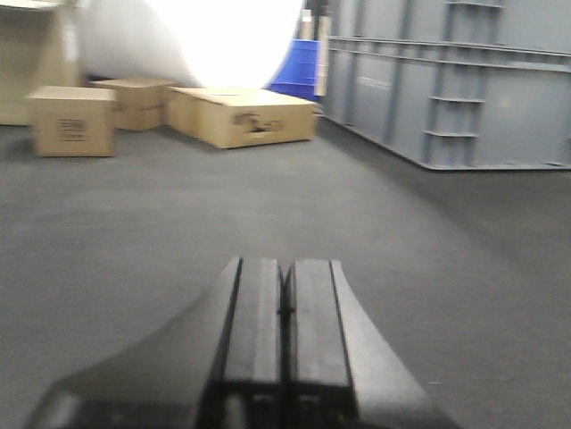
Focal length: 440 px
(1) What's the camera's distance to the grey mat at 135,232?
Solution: Close to 55.6 cm.
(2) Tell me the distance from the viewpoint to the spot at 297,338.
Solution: The camera is 8.3 cm from the spot at 297,338.
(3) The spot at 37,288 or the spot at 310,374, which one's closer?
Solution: The spot at 310,374 is the nearer one.
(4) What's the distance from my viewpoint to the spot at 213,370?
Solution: I'd estimate 7.0 cm.
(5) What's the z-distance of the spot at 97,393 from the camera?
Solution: About 6.0 cm.
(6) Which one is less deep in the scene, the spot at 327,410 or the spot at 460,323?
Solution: The spot at 327,410, it seems.
